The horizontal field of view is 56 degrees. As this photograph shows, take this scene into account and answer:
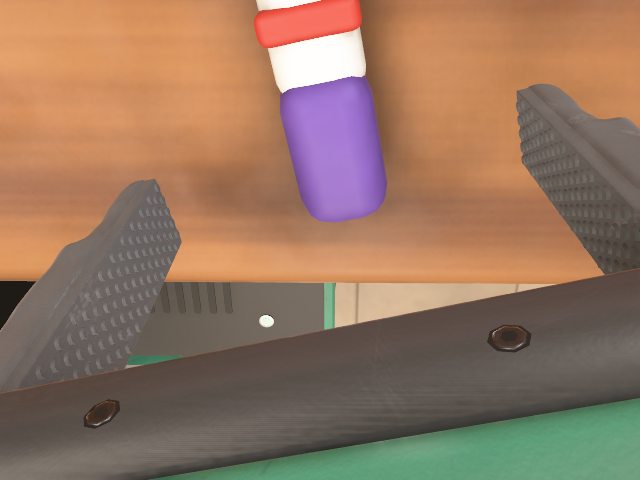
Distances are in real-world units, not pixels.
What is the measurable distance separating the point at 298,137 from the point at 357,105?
0.066 feet

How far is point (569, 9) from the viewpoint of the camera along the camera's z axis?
181 millimetres

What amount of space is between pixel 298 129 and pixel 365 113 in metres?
0.020

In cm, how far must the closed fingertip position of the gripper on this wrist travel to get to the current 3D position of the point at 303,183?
1.2

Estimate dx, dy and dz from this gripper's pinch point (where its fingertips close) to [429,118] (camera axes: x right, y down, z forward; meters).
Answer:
(0.031, -0.019, 0.014)

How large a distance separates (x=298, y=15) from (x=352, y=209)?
2.38 inches

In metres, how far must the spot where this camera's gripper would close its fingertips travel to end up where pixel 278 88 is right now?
0.035

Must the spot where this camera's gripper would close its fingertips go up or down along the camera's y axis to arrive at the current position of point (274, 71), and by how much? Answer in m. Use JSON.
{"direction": "up", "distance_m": 0.029}

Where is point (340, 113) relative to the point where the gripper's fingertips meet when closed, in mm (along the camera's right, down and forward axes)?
(1, -16, -11)

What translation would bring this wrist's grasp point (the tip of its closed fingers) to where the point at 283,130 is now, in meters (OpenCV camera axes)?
(-0.018, -0.016, 0.017)

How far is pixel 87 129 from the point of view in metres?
0.203

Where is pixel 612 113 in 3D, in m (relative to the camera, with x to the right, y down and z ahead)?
(0.096, -0.042, 0.196)

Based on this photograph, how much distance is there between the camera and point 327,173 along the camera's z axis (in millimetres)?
183

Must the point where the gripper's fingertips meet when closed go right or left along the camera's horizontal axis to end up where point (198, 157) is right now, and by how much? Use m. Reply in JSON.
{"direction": "left", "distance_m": 0.048}

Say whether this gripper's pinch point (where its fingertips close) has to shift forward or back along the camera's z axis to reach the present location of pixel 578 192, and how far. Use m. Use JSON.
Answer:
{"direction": "back", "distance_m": 0.052}

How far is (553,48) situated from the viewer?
18.7cm

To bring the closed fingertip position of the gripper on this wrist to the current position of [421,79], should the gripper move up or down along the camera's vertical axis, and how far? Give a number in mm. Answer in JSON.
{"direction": "up", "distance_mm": 31}

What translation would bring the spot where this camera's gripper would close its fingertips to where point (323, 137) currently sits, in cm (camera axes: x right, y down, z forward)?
(-0.4, -0.9, -0.7)

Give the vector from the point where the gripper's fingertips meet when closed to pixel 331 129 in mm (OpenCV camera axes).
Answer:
(-2, -11, -8)

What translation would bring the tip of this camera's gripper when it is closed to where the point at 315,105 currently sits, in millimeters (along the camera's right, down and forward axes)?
(-7, -18, -11)
